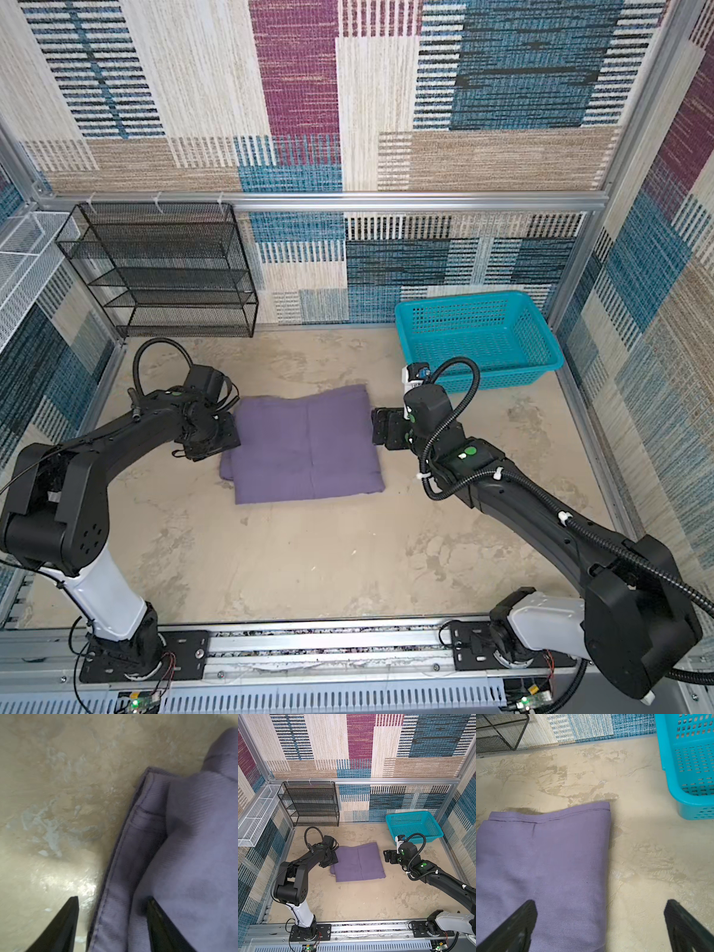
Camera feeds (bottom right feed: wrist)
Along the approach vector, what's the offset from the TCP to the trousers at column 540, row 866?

Approx. 6.7 inches.

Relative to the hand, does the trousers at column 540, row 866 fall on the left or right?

Hmm, left.

